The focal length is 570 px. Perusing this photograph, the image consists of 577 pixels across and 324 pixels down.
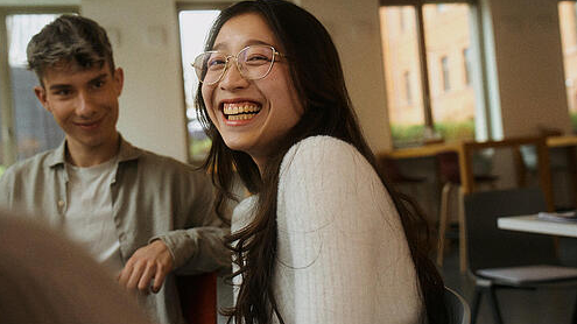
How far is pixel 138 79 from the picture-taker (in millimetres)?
6999

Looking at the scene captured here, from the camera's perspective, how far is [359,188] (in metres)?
0.86

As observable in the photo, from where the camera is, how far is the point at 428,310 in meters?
1.01

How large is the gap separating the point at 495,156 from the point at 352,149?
7455 millimetres

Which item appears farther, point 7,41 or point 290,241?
point 7,41

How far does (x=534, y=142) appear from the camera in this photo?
5816 mm

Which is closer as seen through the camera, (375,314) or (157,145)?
(375,314)

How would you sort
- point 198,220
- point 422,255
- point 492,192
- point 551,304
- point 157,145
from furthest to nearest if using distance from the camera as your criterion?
point 157,145, point 551,304, point 492,192, point 198,220, point 422,255

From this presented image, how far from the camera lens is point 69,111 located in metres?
1.53

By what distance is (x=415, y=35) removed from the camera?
7.97 m

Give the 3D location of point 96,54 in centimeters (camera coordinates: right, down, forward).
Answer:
(-52, -29, 152)

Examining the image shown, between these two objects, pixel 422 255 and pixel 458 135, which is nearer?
pixel 422 255

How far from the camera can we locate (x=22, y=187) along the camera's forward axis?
5.15ft

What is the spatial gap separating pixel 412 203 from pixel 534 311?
115 inches

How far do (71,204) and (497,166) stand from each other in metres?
7.15

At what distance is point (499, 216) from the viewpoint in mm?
2874

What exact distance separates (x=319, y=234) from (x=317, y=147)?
0.14 m

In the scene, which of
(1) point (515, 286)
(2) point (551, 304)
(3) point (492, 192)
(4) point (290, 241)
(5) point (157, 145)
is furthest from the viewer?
(5) point (157, 145)

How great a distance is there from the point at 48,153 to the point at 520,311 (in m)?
3.04

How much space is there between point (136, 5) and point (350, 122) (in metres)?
6.47

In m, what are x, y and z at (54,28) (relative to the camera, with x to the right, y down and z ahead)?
(-0.63, -0.36, 1.49)

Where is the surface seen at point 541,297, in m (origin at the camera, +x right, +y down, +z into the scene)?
(1.68, 0.90, 3.97)

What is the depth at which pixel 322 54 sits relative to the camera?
1.13 metres
